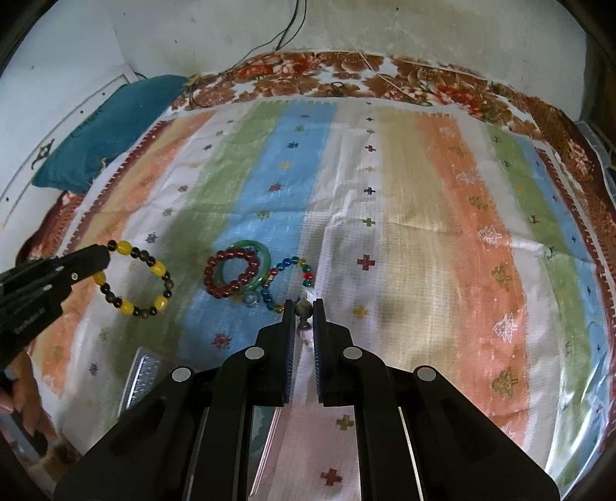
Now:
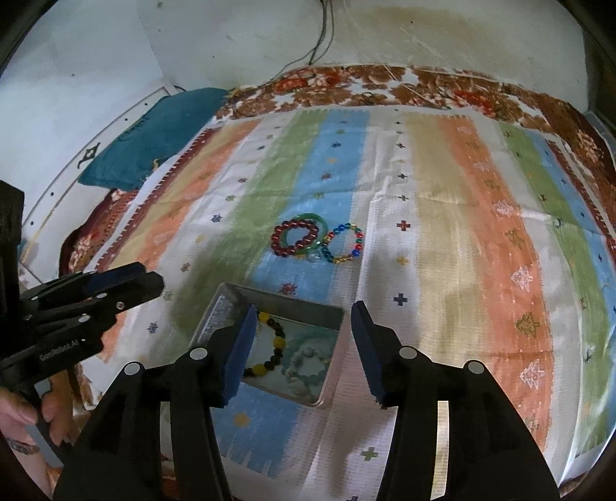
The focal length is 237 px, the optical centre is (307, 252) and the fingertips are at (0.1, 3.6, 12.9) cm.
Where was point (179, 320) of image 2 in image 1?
[115, 365]
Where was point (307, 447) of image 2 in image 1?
out of view
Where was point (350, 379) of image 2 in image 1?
[291, 451]
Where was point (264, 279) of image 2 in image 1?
[196, 327]
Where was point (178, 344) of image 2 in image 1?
[117, 393]
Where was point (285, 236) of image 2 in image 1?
[220, 269]
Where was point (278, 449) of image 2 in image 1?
out of view
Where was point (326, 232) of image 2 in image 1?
[268, 268]
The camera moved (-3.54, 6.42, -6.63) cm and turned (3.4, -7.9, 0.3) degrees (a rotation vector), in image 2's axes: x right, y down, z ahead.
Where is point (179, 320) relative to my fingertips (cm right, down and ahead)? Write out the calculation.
Match in image 1: (115, 365)
Lens distortion: too large to triangulate
Estimated depth ≈ 29.8 cm
Right of the camera ≈ -18.5 cm
Down from the camera ≈ 9.8 cm
Offset = (right, down, depth) - fingertips = (-18.5, 9.8, 29.8) - (0.1, 3.6, 12.9) = (-18.6, 6.2, 16.9) cm
Is that point where the fingertips would close? no
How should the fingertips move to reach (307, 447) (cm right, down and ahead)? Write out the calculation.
Match in image 1: out of view, so can't triangulate
Estimated depth ≈ 17.6 cm
Right of the camera ≈ 0.0 cm
Down from the camera ≈ 19.4 cm
Offset = (right, down, depth) - fingertips = (0.0, 19.4, 17.6) - (0.1, 3.6, 12.9) = (-0.1, 15.8, 4.7) cm
Is that point where the fingertips would close? no
